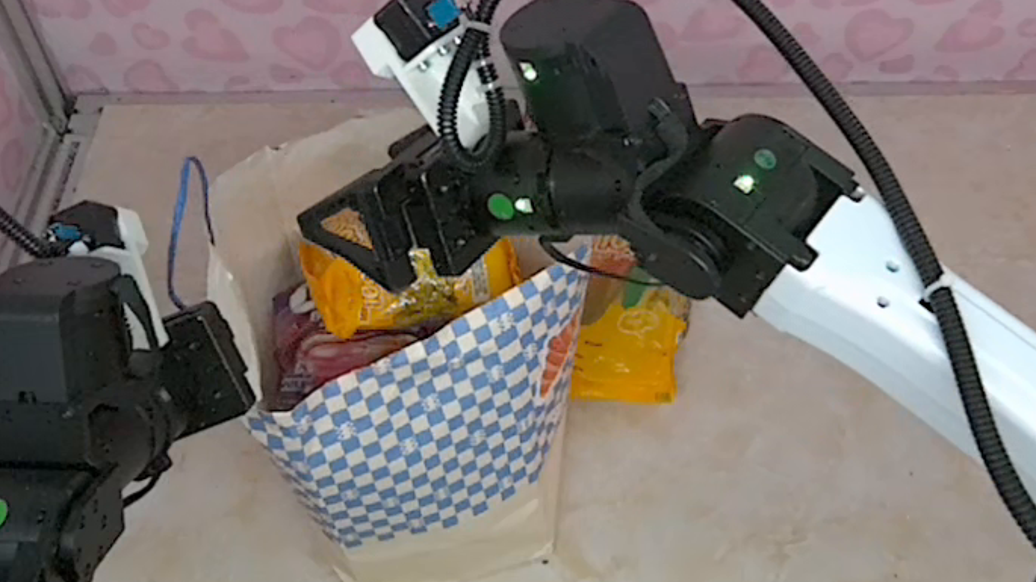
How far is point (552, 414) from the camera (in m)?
0.82
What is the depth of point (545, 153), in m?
0.58
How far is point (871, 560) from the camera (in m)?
0.91
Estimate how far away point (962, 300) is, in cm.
49.2
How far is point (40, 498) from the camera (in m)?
0.49
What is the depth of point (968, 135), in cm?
120.6
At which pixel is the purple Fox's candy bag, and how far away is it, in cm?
(304, 356), 86.9 cm
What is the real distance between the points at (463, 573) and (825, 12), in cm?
67.7
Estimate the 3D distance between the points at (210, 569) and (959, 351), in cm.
64.9
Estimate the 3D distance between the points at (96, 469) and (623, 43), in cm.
31.4
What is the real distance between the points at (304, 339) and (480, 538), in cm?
20.5
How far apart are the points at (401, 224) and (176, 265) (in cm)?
17.6
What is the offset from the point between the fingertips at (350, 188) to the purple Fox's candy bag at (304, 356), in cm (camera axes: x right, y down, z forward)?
-6.7, 12.8, 19.2
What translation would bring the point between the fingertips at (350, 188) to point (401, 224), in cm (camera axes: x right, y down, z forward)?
4.1, 1.9, -8.4
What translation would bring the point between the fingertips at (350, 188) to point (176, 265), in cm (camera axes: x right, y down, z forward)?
-10.6, 4.7, 0.8
